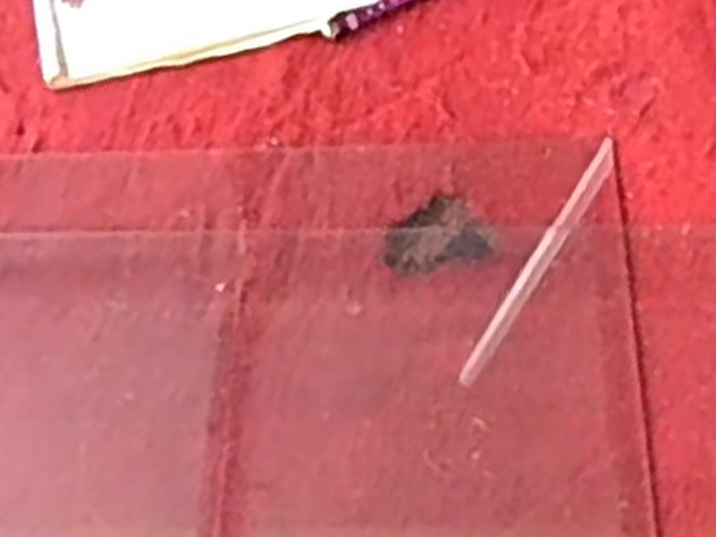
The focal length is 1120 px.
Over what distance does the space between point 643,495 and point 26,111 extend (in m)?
0.52

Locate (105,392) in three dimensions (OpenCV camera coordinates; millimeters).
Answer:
(-155, 76, 700)

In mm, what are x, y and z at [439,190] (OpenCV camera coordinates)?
(55, -53, 754)

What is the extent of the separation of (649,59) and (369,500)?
383 mm

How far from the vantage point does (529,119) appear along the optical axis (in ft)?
2.58

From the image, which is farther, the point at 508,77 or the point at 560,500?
the point at 508,77

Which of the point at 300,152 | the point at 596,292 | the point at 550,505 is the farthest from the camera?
the point at 300,152

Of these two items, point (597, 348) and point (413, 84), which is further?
point (413, 84)

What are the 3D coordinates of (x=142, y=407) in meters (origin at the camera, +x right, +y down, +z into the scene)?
(-0.130, 0.084, 0.691)

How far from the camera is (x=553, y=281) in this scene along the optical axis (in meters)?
0.70

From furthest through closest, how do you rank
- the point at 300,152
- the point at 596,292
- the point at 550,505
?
the point at 300,152 → the point at 596,292 → the point at 550,505

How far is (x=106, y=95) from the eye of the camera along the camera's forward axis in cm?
84.7

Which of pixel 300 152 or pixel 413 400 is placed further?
pixel 300 152

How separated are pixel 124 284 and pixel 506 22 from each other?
34.4cm

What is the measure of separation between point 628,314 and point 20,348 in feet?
1.26

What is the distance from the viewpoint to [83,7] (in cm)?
88.9

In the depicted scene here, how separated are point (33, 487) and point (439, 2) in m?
0.46

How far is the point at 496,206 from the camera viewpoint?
0.74m

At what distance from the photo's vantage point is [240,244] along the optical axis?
747mm

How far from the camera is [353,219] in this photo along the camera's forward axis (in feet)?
2.46

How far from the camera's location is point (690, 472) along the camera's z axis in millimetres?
625

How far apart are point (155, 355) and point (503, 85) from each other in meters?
0.31

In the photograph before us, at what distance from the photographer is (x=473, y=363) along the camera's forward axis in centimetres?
67.6
